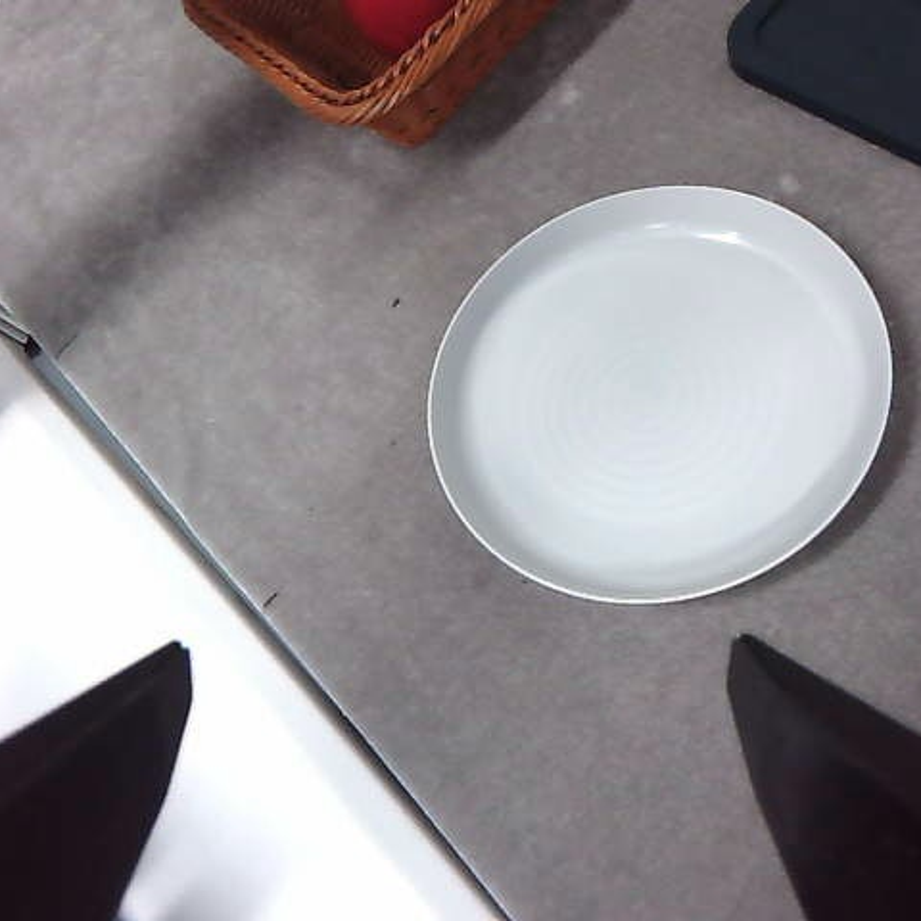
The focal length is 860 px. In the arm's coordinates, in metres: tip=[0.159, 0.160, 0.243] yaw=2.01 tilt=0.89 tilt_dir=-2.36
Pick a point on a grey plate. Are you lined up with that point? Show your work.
Grey plate: pixel (661, 394)
Going straight down, the gripper lands at: (696, 795)
Gap right in the image ≈ 0.004 m
Gap up in the image ≈ 0.156 m
Image right, in the arm's axes = (cos(yaw), sin(yaw)) = (cos(2.01), sin(2.01)) = (-0.425, 0.905)
Image up, in the arm's axes = (-sin(yaw), cos(yaw)) = (-0.905, -0.425)
Move = gap right × image right + gap up × image up = 0.004 × (-0.425, 0.905) + 0.156 × (-0.905, -0.425) = (-0.143, -0.063) m
Goal = tip + move = (0.159, 0.160) + (-0.143, -0.063) = (0.016, 0.097) m
Distance to move = √((-0.143)² + (-0.063)²) = 0.156 m
Lined up (within 0.02 m)? 0.156 ≥ 0.02, so no
